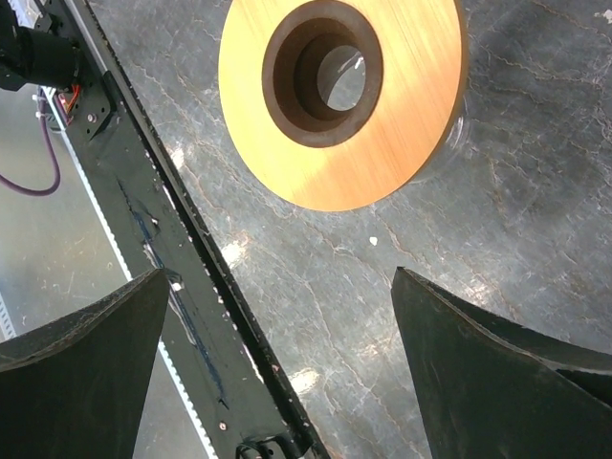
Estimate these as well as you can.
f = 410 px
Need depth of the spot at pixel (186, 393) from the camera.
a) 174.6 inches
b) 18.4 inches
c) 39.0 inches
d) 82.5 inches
b
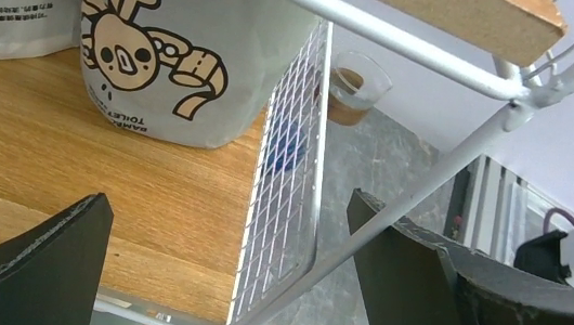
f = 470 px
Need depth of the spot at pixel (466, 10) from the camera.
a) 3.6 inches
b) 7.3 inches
a
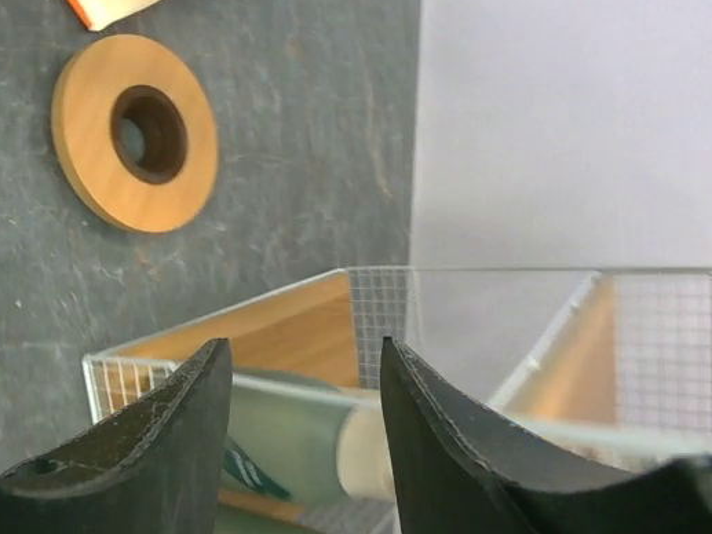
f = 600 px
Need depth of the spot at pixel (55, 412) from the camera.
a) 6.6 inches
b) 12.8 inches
b
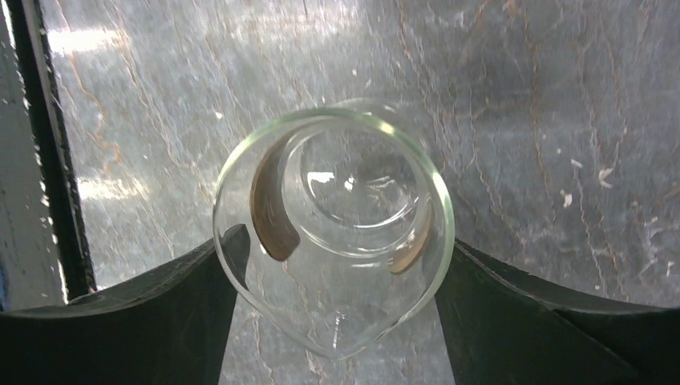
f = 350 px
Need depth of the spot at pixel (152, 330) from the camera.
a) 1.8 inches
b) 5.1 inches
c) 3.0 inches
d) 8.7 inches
c
